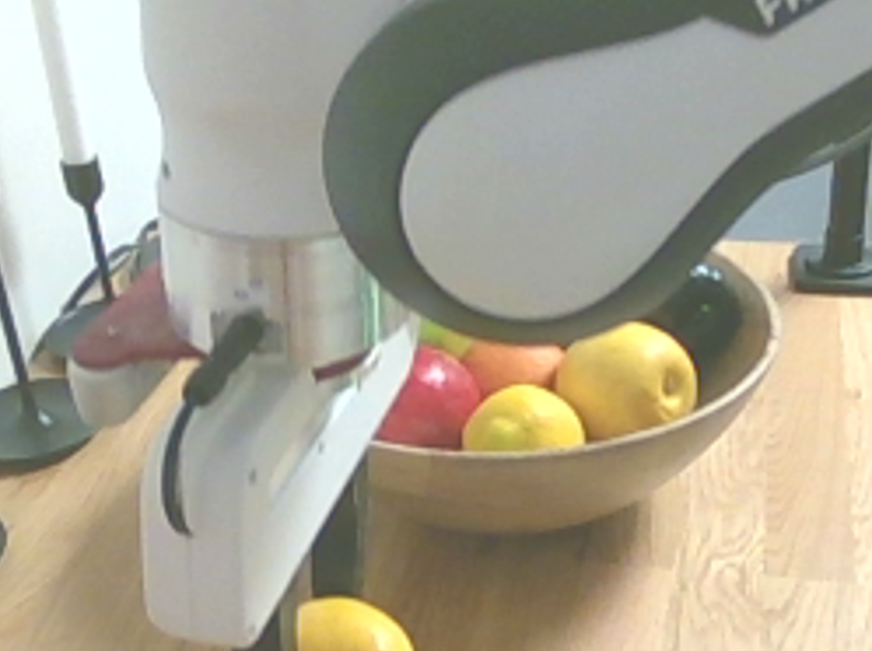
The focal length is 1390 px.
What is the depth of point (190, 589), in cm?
43.8
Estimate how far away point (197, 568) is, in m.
0.434
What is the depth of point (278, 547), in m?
0.464
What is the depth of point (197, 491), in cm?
42.5
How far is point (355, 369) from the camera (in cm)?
48.6
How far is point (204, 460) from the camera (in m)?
0.425
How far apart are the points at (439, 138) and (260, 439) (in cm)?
14.3
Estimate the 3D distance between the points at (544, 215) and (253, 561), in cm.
17.2
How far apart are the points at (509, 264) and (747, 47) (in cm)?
7.5
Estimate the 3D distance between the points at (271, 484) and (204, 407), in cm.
4.9
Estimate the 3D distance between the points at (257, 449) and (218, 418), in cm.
1.6
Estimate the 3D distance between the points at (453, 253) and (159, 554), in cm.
16.1
